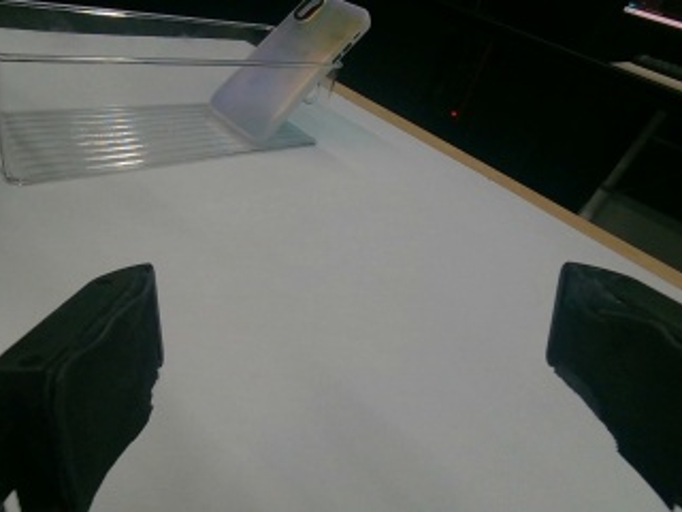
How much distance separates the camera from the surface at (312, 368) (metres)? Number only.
0.215
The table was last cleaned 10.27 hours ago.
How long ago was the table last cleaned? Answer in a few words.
10.27 hours ago
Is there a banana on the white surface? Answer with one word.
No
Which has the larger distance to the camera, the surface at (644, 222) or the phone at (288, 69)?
surface at (644, 222)
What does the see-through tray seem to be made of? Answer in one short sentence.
It seems to be made of clear plastic.
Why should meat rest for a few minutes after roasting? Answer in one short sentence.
Resting helps the meat keep its juices when it is cut.
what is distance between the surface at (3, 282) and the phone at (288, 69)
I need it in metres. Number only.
0.273
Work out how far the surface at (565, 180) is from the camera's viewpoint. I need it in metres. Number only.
1.639
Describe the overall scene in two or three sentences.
Two dark gripper fingers reach in from the left and right over a mostly empty white tabletop. Near the top left, a phone in a pale, pearly case leans in a clear, ridged tray. The area beyond the table's tan edge is very dark.
